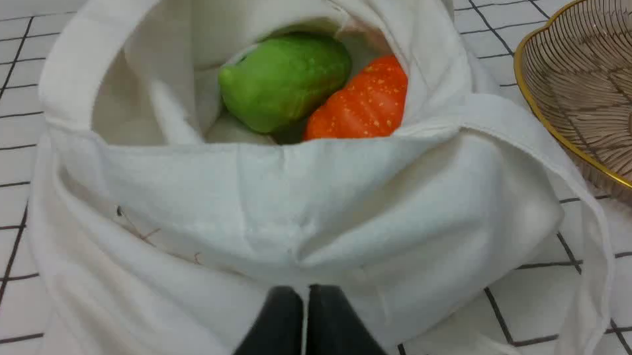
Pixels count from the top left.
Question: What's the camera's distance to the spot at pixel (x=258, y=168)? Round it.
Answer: Looks like 17 centimetres.

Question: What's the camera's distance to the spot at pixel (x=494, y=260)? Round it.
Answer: Looks like 22 centimetres.

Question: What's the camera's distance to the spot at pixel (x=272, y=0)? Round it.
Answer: Looks like 31 centimetres.

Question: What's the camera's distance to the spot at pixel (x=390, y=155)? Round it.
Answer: Looks like 18 centimetres.

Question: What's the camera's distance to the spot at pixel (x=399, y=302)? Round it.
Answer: Looks like 21 centimetres.

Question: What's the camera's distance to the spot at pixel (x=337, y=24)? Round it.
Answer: Looks like 31 centimetres.

